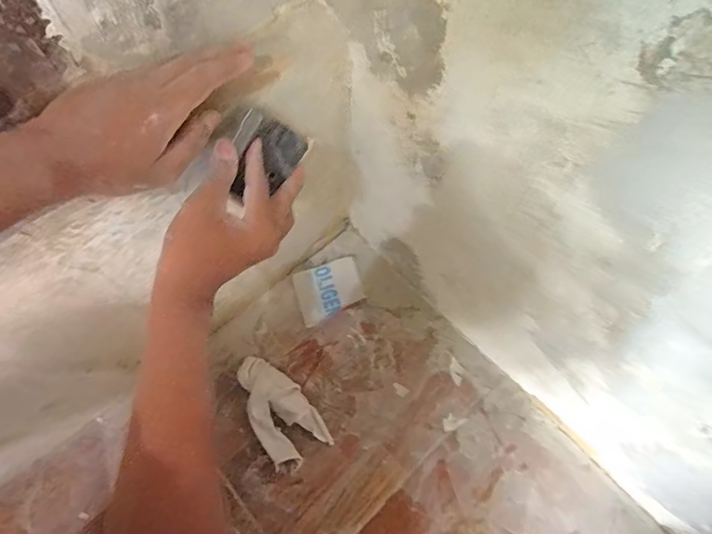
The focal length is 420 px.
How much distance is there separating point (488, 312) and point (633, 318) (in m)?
0.191

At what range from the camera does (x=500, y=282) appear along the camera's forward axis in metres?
0.456

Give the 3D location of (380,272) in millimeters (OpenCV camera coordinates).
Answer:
(40, 8, 664)

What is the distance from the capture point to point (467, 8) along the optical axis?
0.893 feet

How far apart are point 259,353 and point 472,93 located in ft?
1.489

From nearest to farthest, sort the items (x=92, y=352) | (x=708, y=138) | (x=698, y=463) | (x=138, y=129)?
1. (x=708, y=138)
2. (x=138, y=129)
3. (x=698, y=463)
4. (x=92, y=352)

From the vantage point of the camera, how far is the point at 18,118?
29.3 cm

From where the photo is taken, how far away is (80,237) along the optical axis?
343mm

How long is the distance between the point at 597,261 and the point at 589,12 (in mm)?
176

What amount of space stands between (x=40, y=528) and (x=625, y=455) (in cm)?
69.2

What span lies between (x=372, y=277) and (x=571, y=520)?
412 millimetres

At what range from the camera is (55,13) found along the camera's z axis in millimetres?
269

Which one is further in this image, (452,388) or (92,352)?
(452,388)

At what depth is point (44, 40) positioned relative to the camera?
0.903ft

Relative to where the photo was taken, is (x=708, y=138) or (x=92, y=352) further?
(x=92, y=352)

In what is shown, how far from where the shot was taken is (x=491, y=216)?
0.391 meters

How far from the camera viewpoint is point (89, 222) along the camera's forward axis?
340mm

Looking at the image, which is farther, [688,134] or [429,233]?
[429,233]

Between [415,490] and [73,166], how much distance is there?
0.503 meters

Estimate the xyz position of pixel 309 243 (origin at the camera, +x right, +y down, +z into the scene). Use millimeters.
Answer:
(-71, -35, 651)

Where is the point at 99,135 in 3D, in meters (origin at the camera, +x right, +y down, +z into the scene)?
(-0.167, -0.085, 0.283)

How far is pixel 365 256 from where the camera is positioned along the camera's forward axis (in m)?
0.676

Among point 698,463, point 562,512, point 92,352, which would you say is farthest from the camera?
point 562,512
